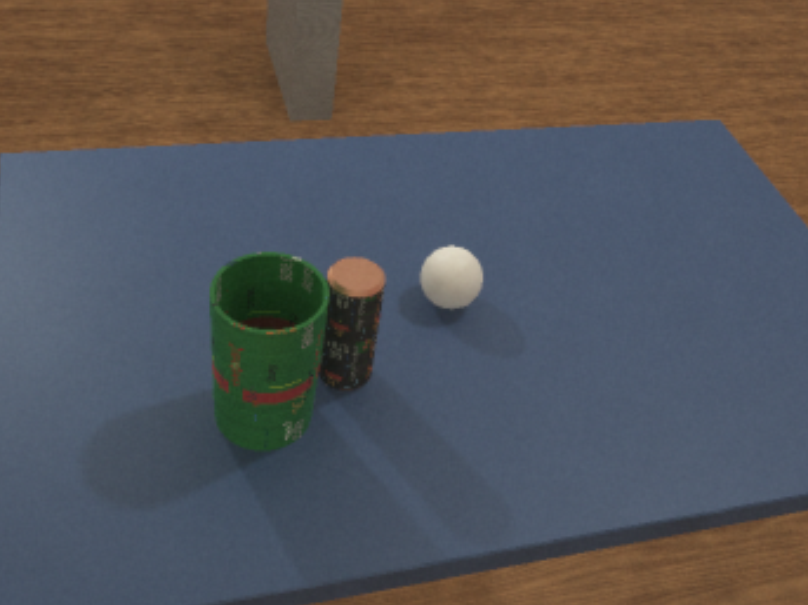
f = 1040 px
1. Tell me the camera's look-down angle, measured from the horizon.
approx. 44°
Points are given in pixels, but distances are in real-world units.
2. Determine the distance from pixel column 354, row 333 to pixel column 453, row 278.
approx. 16 cm
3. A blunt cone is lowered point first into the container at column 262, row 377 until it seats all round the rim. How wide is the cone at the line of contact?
approx. 9 cm
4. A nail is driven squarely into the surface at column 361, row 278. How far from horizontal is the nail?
approx. 88°
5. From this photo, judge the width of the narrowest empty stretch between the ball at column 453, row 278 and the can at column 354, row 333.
approx. 10 cm
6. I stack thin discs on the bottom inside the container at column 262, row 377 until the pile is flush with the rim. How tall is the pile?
approx. 15 cm
